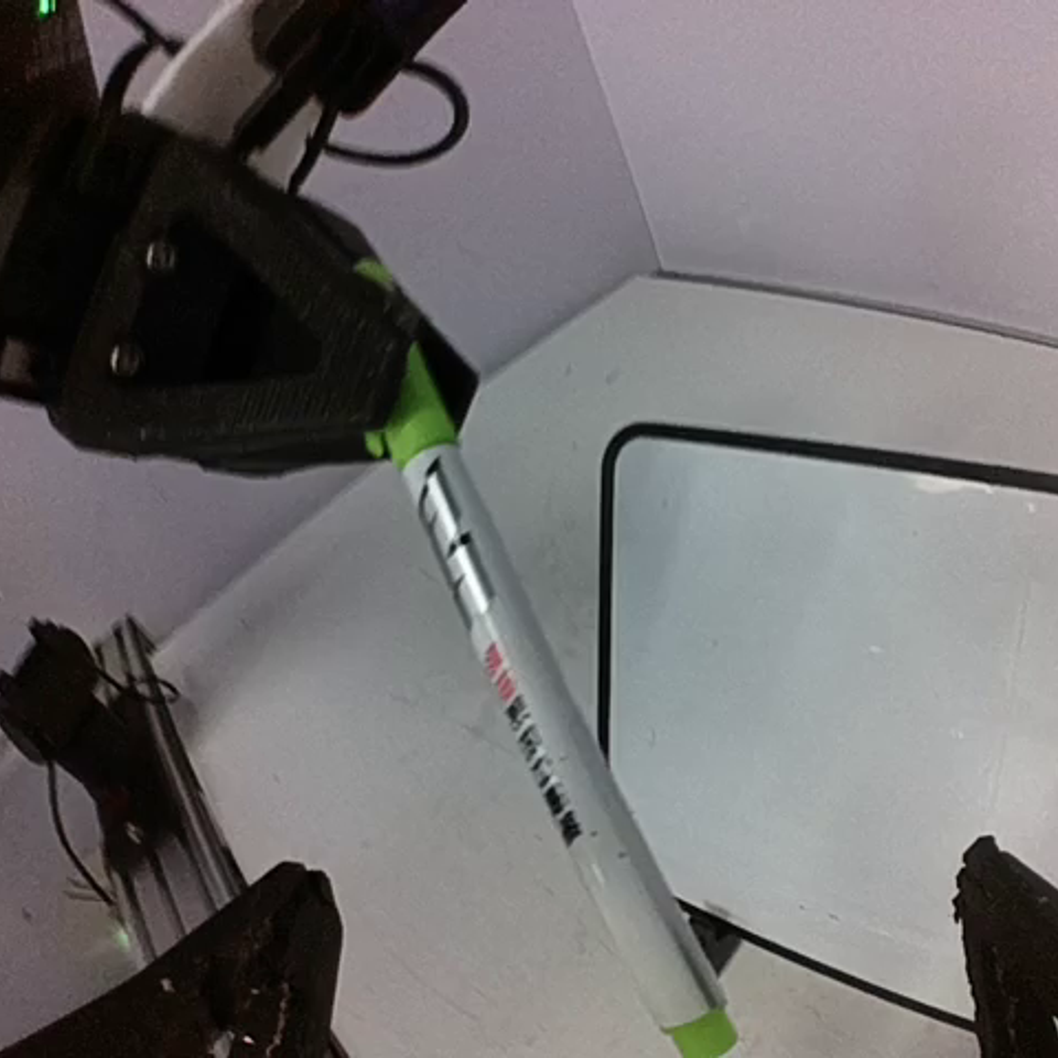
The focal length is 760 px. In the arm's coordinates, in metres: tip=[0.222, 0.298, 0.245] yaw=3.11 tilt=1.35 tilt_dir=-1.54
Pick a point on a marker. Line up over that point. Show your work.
Marker: pixel (536, 728)
Going straight down, the gripper lands at: (659, 915)
Gap right in the picture ≈ -0.012 m
Gap up in the picture ≈ 0.022 m
Picture right, in the arm's axes = (cos(yaw), sin(yaw)) = (cos(3.11), sin(3.11)) = (-1.000, 0.032)
Picture up, in the arm's axes = (-sin(yaw), cos(yaw)) = (-0.032, -1.000)
Move = gap right × picture right + gap up × picture up = -0.012 × (-1.000, 0.032) + 0.022 × (-0.032, -1.000) = (0.011, -0.022) m
Target = tip + move = (0.222, 0.298) + (0.011, -0.022) = (0.233, 0.276) m
Length of the move = √(0.011² + (-0.022)²) = 0.025 m
Lined up already (within 0.02 m)? 0.025 ≥ 0.02, so no
